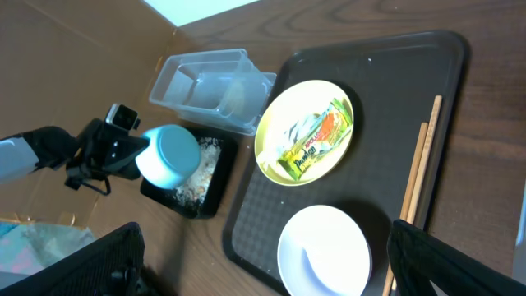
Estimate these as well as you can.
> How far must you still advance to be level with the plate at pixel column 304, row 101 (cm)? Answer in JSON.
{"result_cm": 38.6}
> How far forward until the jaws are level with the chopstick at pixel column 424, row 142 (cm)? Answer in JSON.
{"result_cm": 22.6}
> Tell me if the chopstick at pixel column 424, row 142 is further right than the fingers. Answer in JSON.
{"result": true}
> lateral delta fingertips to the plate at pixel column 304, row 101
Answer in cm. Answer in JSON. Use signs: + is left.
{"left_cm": -7.4}
